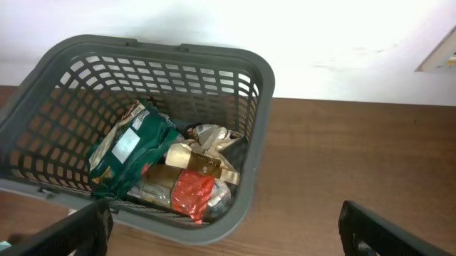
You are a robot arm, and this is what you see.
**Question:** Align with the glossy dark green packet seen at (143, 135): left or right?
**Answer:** left

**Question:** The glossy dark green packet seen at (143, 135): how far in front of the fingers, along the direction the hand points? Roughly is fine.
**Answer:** ~13 in

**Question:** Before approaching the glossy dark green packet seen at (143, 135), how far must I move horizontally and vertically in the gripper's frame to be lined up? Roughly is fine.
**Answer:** left: 6 in, down: 5 in

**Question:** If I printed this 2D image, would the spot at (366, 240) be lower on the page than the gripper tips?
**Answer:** yes

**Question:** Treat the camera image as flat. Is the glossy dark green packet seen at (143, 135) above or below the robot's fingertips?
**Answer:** above

